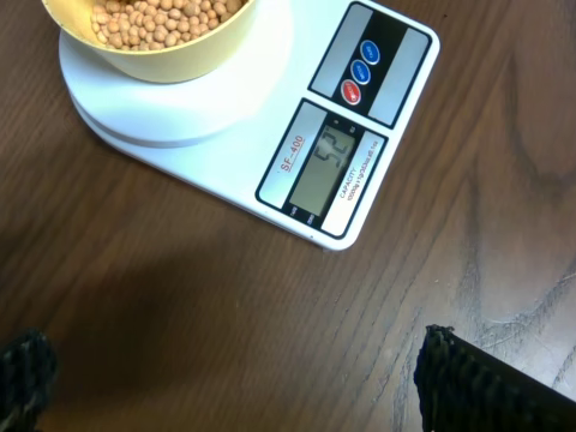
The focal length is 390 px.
Tell me how far it is between the pale-yellow bowl near x=179, y=64 and the red button near x=349, y=89. I need it in millimeters. Use a full sentence.
A string stretched from the pale-yellow bowl near x=179, y=64 to the red button near x=349, y=89 would measure 103mm.

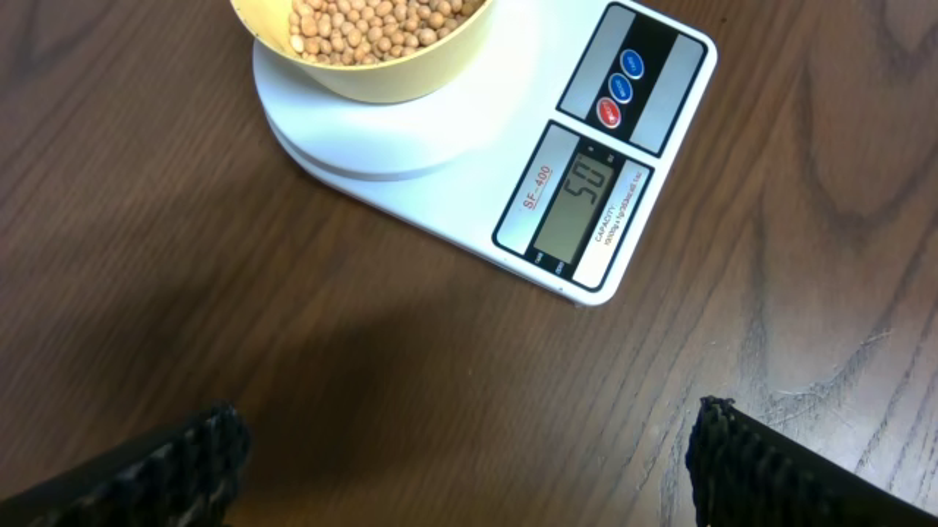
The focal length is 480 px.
Tell me how far it is between the red button near x=607, y=109 and the display near x=581, y=192. I need it in millimeters. Use a full sentence.
A string stretched from the red button near x=607, y=109 to the display near x=581, y=192 would measure 45mm.

